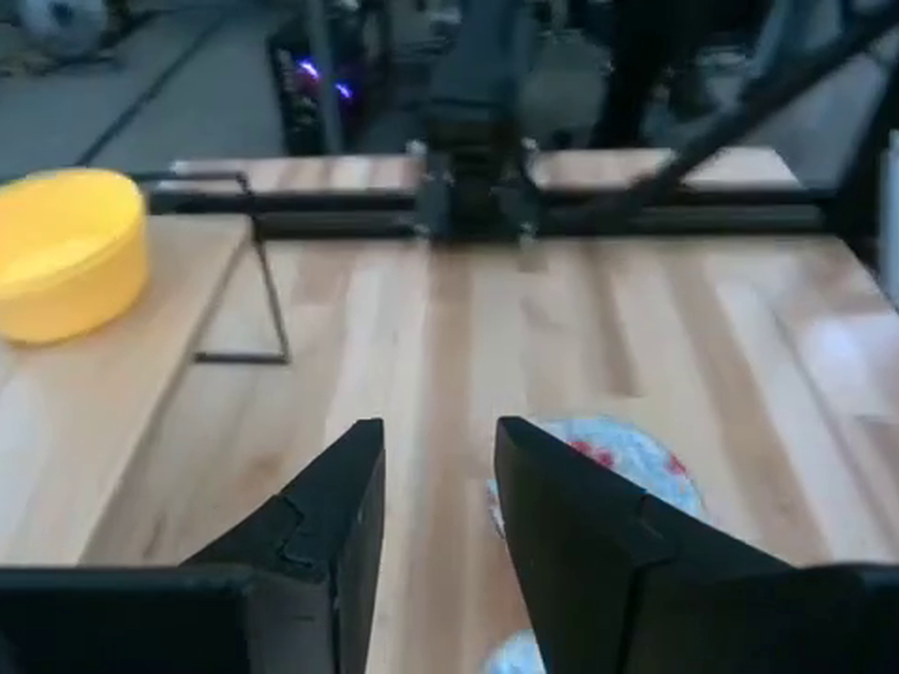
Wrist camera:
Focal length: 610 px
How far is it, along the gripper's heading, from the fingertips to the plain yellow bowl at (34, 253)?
260 mm
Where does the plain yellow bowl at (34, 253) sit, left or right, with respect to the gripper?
left
